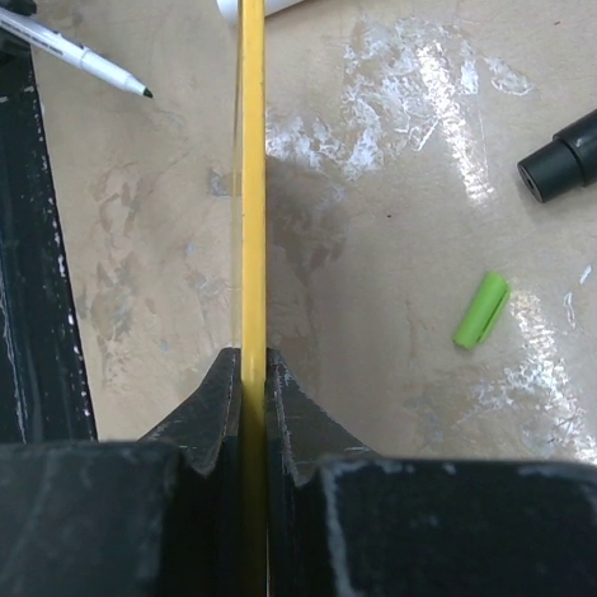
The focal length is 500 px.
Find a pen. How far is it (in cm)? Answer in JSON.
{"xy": [33, 32], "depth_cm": 20.6}
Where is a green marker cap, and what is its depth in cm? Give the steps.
Location: (490, 299)
Opposite edges: (464, 348), (502, 276)
Apparent size = √((502 - 464)² + (348 - 276)²) = 81 px
Real size ≈ 4.2 cm
Depth = focal length × real size / apparent size = 500 × 4.2 / 81 = 25.9 cm
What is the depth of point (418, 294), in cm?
28.2
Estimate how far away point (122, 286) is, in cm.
36.6
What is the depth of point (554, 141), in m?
0.242
